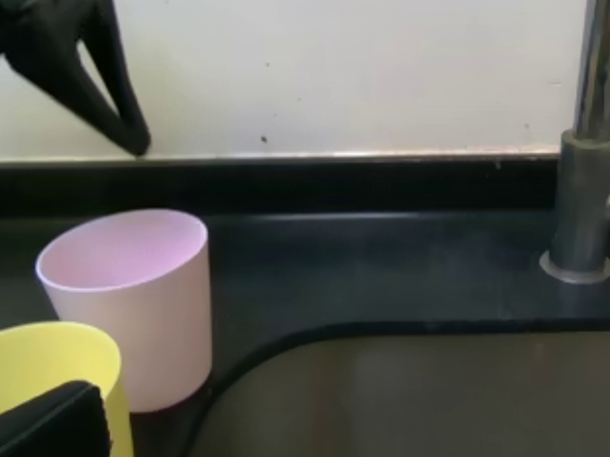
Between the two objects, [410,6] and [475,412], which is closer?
[475,412]

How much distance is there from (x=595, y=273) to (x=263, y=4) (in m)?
0.302

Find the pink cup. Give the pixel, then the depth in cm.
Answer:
[130, 303], 31.0 cm

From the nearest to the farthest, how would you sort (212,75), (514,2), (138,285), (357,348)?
(138,285) → (357,348) → (514,2) → (212,75)

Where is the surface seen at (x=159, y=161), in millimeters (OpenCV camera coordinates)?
(-111, -53, 533)

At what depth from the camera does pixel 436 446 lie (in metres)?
0.409

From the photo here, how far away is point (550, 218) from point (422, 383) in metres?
0.180

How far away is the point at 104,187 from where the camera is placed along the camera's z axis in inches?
21.33

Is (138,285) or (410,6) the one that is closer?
(138,285)

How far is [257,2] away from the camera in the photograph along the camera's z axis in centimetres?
47.4

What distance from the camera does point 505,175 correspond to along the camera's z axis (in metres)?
0.487

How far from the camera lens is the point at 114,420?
25.4cm

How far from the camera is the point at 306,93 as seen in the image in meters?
0.499

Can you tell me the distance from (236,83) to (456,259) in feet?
0.706

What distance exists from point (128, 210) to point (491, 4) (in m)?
0.327

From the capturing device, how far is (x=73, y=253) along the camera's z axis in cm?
34.6

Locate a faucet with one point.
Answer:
(597,81)

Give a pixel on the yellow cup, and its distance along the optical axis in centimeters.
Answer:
[8,373], 28.2 centimeters

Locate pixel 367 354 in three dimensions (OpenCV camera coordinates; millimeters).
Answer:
(39, 76, 391)

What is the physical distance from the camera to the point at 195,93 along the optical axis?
51.3 centimetres
